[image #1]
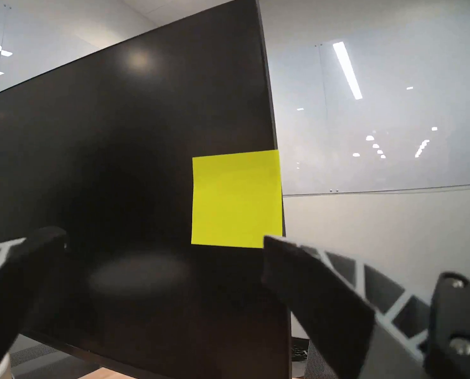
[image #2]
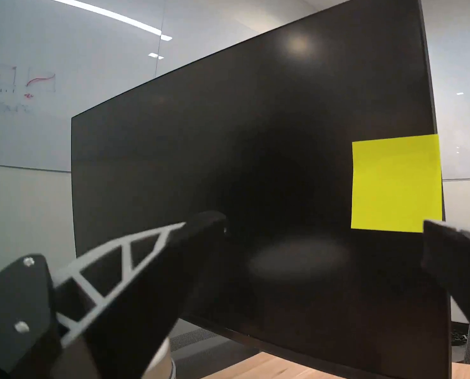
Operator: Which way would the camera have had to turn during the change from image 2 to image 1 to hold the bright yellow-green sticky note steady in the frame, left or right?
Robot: left
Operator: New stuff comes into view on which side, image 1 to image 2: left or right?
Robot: left
